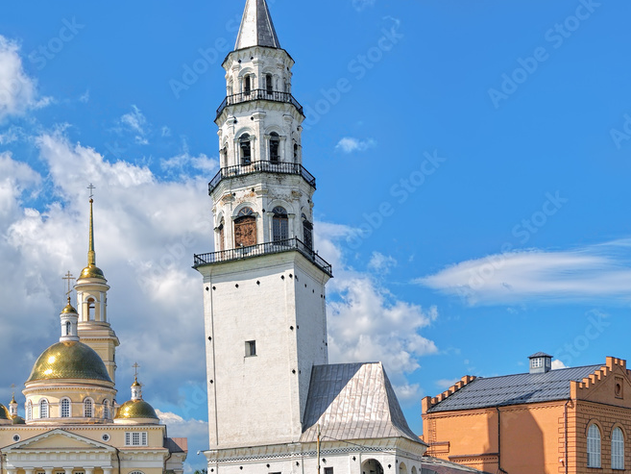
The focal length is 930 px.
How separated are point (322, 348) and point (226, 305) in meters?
6.35

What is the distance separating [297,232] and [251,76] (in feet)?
31.9

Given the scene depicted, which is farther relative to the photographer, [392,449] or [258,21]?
[258,21]

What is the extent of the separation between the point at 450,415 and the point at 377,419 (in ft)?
45.5

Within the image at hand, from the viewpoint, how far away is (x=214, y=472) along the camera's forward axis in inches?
1979

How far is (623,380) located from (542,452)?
8.79 metres

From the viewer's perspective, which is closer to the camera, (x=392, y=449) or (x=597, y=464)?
(x=392, y=449)

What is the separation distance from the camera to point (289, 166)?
53378 mm

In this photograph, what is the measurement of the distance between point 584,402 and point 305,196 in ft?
67.6

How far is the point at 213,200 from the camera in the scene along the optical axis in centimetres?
5457

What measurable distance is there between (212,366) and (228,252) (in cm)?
650

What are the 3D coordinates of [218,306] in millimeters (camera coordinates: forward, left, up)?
(51685, 5438, -3873)

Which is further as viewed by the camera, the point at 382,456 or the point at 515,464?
the point at 515,464

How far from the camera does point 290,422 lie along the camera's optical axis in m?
48.9

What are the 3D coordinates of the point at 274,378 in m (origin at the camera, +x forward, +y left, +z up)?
(49.81, 2.23, -7.63)

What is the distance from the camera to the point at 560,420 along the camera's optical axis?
5485cm

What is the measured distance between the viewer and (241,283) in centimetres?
5138

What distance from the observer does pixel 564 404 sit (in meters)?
54.9

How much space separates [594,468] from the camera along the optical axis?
5556 cm

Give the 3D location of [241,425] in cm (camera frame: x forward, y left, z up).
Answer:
(5001, 403, -1024)

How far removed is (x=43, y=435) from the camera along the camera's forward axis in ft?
254
